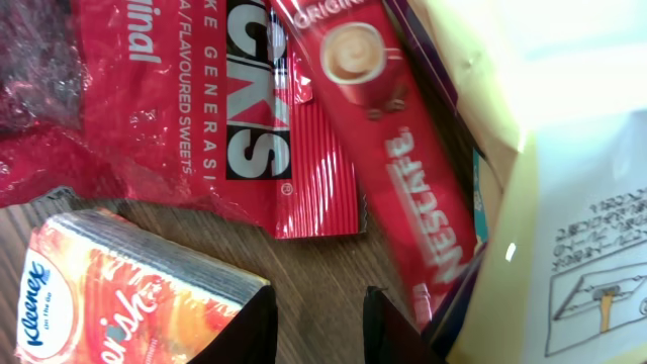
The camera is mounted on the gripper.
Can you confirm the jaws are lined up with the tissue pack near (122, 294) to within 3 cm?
No
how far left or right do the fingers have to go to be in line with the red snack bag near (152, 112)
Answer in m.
left: 0.044
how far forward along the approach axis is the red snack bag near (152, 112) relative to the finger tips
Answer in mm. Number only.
14
